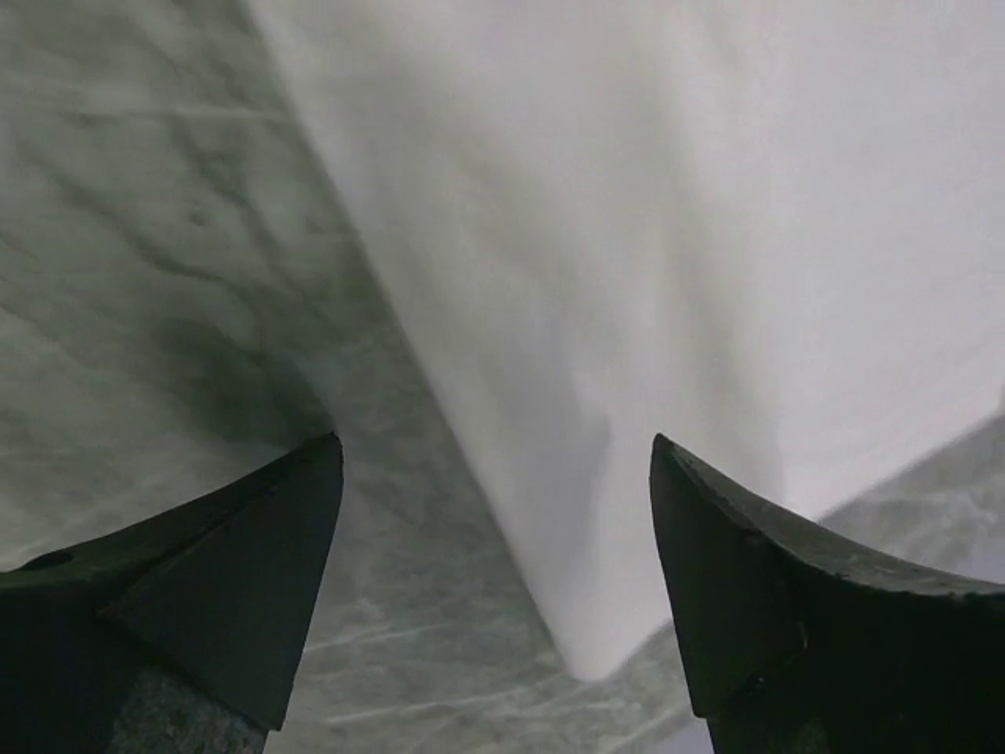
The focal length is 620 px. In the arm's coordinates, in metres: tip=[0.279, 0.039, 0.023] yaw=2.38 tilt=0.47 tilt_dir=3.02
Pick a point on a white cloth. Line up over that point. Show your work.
White cloth: pixel (707, 223)
Going straight down, the gripper lands at: (472, 414)
Error right in the picture ≈ 0.064 m
Error up in the picture ≈ 0.043 m
Picture right, in the arm's axes = (cos(yaw), sin(yaw)) = (cos(2.38), sin(2.38)) = (-0.724, 0.690)
Picture up, in the arm's axes = (-sin(yaw), cos(yaw)) = (-0.690, -0.724)
Move = error right * picture right + error up * picture up = 0.064 * (-0.724, 0.690) + 0.043 * (-0.690, -0.724) = (-0.076, 0.013) m
New position = tip + move = (0.279, 0.039) + (-0.076, 0.013) = (0.203, 0.052) m
Distance to move = sqrt((-0.076)^2 + 0.013^2) = 0.077 m
Lined up already (within 0.02 m)? 0.077 >= 0.02, so no
